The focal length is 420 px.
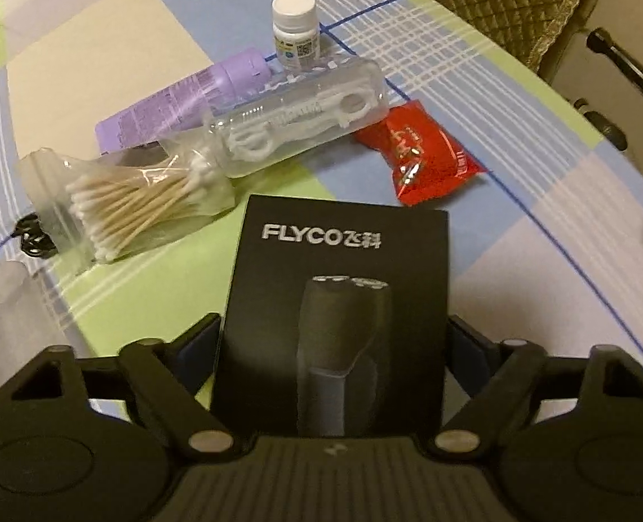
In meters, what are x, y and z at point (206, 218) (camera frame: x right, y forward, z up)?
(-0.056, 0.200, 0.020)

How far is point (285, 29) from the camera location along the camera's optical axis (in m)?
0.207

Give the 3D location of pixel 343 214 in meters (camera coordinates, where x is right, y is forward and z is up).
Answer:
(0.008, 0.146, 0.016)

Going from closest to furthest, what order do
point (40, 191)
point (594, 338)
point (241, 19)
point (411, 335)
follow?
1. point (411, 335)
2. point (40, 191)
3. point (594, 338)
4. point (241, 19)

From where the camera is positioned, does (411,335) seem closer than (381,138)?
Yes

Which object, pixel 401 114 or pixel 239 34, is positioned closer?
pixel 401 114

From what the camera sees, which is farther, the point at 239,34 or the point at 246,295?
the point at 239,34

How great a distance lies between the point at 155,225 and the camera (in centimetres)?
18.8

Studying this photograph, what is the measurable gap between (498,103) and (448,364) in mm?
174

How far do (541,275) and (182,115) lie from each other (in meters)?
0.206

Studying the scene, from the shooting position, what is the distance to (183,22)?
254 millimetres

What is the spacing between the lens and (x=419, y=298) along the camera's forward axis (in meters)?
0.134

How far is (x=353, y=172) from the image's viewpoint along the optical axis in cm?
21.3

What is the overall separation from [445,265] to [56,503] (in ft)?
0.418

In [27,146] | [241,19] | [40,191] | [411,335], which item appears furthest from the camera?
[241,19]

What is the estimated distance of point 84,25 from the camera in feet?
0.854

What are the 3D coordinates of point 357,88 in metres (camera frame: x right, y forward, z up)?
(0.016, 0.179, 0.078)

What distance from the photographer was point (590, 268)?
0.618 ft

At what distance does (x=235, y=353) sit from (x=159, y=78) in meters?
0.196

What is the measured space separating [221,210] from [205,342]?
0.298ft

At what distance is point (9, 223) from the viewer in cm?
20.6

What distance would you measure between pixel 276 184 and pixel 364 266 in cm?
9.1

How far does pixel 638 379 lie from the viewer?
0.224 ft
